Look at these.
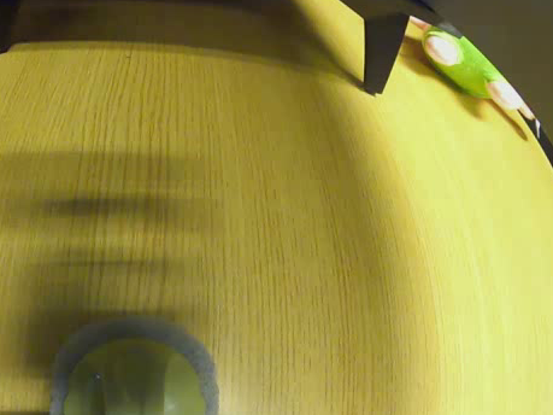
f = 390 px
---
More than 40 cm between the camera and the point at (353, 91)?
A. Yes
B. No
B.
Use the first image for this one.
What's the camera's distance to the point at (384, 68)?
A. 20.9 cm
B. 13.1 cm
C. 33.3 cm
C.
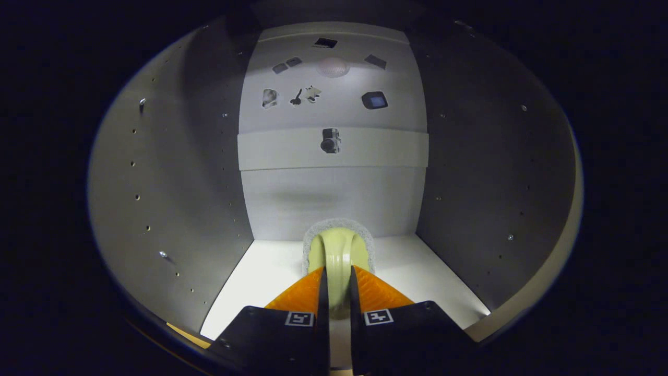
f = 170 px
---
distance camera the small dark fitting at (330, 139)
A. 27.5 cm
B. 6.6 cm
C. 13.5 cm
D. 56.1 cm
A.
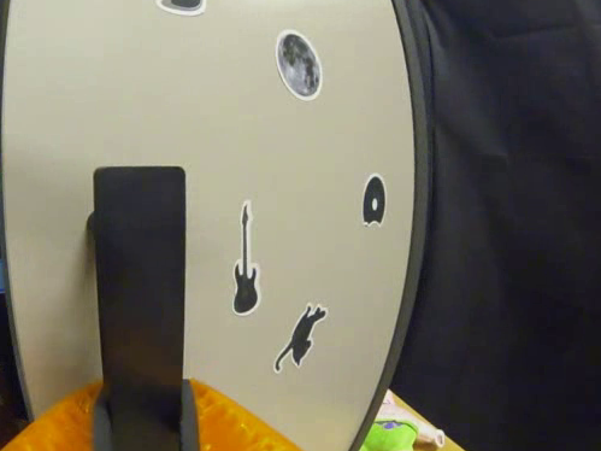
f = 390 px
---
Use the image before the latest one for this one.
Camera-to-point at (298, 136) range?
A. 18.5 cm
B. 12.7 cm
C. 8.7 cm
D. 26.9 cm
D.
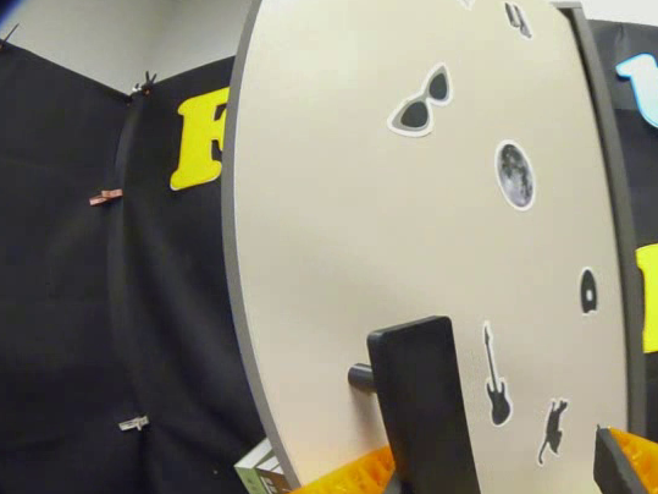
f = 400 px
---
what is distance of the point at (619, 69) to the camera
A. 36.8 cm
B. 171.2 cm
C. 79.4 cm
C.
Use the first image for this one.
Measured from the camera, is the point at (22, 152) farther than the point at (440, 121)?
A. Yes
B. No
B.
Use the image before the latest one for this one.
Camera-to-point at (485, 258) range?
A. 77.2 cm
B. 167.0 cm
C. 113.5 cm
C.
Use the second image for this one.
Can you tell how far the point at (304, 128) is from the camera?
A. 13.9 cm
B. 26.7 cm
B.
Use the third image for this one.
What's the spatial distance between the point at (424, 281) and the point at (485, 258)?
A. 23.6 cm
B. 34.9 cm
A.
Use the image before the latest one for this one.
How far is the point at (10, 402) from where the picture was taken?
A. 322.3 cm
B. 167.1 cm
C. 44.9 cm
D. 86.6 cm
C.
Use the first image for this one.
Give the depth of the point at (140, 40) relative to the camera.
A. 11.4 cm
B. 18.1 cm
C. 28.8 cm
C.
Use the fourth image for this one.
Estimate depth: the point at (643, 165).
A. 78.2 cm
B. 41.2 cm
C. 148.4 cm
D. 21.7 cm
A.
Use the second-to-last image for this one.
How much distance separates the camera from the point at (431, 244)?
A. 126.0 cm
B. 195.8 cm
A.
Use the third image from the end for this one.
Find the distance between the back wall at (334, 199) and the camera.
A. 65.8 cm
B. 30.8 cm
B.
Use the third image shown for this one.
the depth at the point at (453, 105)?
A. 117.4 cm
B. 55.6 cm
A.
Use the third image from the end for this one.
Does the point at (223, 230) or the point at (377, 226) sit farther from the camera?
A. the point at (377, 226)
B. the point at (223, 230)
A.
